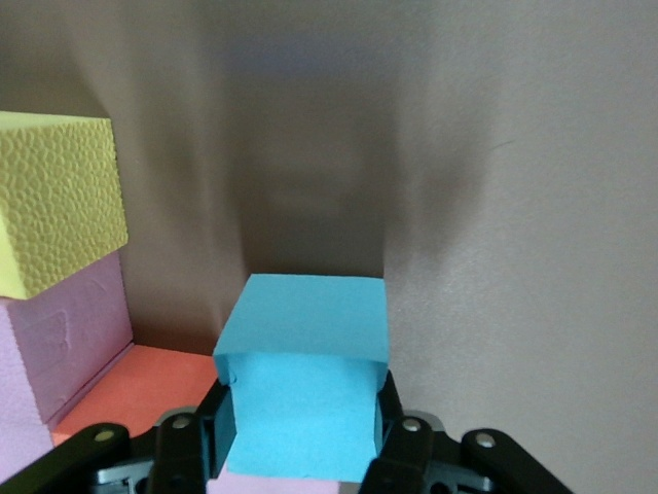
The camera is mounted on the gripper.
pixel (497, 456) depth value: 10.0 cm
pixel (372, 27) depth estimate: 14.6 cm
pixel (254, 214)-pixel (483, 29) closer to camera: pixel (483, 29)
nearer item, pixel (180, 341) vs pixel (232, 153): pixel (232, 153)
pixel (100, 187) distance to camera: 17.4 cm
